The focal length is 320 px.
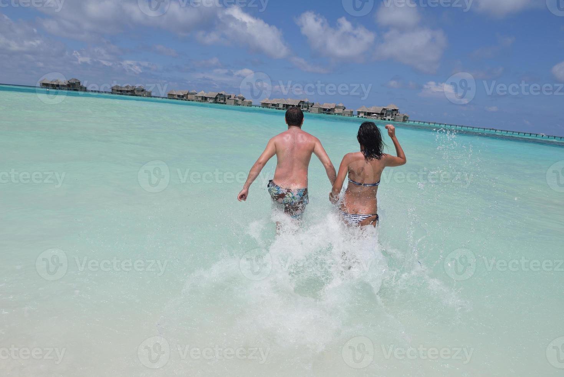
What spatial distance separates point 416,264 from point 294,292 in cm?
184

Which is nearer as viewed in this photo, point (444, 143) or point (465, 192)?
point (465, 192)

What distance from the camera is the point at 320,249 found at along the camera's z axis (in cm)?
391

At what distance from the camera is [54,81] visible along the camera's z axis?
74.4m

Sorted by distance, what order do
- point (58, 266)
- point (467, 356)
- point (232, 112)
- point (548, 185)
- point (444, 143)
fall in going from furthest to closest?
point (232, 112) > point (444, 143) > point (548, 185) > point (58, 266) > point (467, 356)

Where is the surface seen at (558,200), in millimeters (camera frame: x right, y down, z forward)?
(7404, 314, 8703)

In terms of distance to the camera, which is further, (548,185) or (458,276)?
(548,185)

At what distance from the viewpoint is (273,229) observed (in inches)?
195

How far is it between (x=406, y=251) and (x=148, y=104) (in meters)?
45.9

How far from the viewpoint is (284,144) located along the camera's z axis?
406cm

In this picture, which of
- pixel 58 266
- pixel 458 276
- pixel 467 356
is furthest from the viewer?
pixel 458 276

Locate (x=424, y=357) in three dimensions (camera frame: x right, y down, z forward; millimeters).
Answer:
(1199, 1416, 2727)

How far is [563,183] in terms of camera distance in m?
11.8

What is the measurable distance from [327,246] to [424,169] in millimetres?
9107

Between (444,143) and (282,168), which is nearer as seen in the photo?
(282,168)

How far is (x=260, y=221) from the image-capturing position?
527cm

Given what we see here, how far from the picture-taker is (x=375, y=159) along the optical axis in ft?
11.8

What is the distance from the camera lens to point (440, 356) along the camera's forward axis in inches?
108

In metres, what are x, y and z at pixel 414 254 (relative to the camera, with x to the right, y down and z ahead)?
(1.85, 0.92, 4.53)

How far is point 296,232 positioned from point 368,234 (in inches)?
35.9

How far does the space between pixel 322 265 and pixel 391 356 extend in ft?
4.14

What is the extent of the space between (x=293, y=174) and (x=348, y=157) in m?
0.78

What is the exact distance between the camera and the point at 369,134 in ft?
11.4
